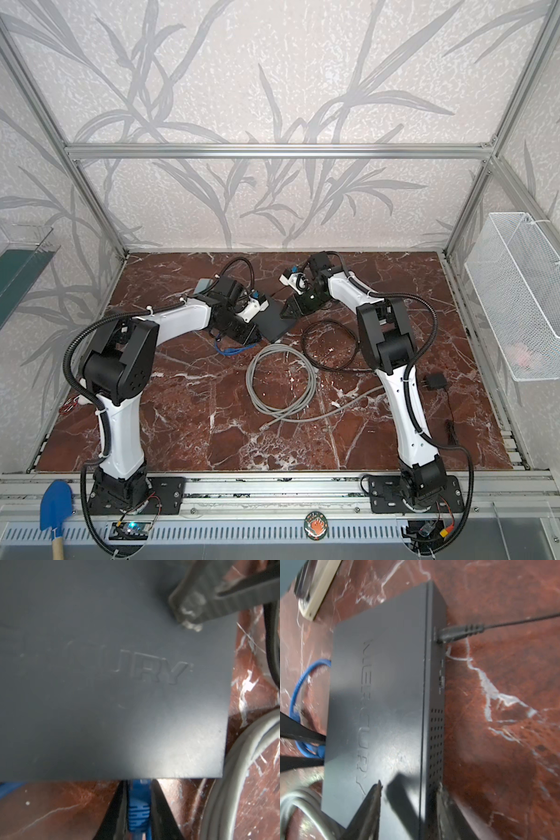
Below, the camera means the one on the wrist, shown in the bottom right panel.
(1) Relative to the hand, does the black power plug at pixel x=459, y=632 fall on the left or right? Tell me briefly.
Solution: Right for the black power plug at pixel x=459, y=632.
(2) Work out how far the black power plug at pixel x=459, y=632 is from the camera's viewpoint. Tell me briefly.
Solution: Maybe 8.9 centimeters.
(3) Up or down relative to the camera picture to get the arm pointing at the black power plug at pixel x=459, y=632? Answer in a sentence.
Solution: The answer is up.
